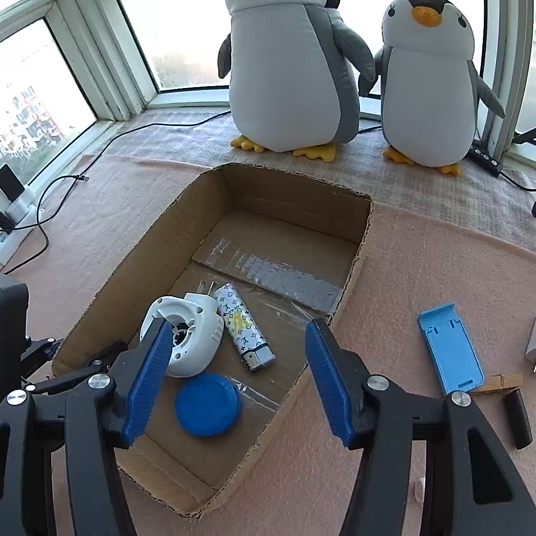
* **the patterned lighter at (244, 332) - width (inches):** 0.9
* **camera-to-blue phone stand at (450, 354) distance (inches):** 6.9
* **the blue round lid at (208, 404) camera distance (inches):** 7.5
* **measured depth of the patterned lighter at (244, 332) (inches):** 9.0
